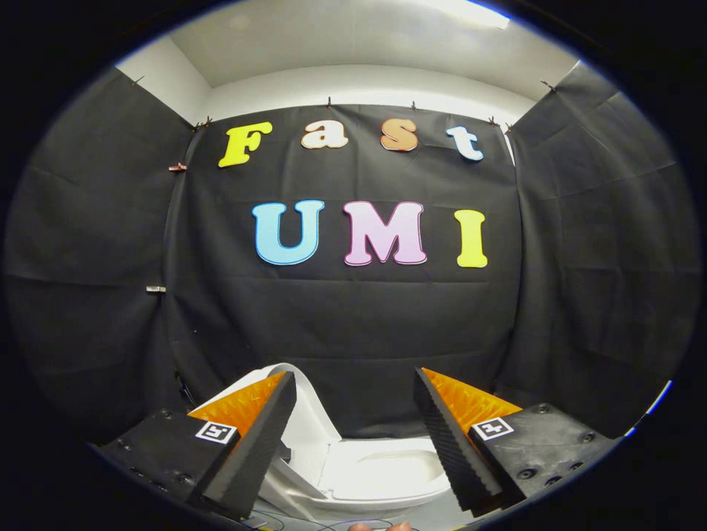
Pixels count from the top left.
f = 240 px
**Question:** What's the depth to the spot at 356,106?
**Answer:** 44.1 inches

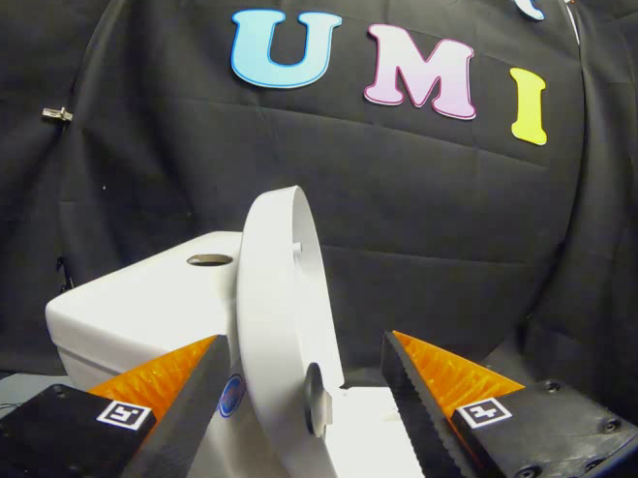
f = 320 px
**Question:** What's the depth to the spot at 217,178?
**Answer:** 29.6 inches

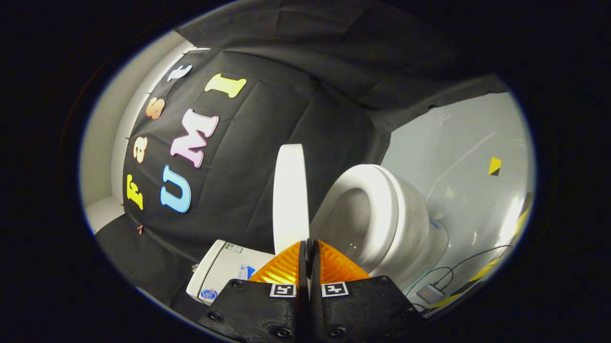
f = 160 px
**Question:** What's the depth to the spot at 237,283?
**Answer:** 2.5 inches

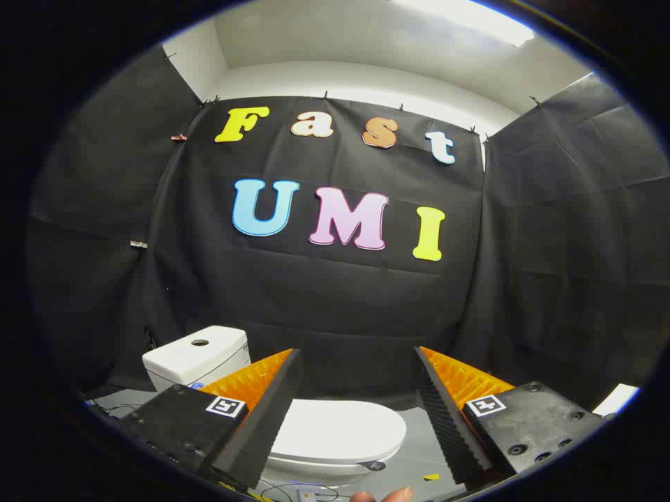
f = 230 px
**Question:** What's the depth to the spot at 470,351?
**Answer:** 34.5 inches

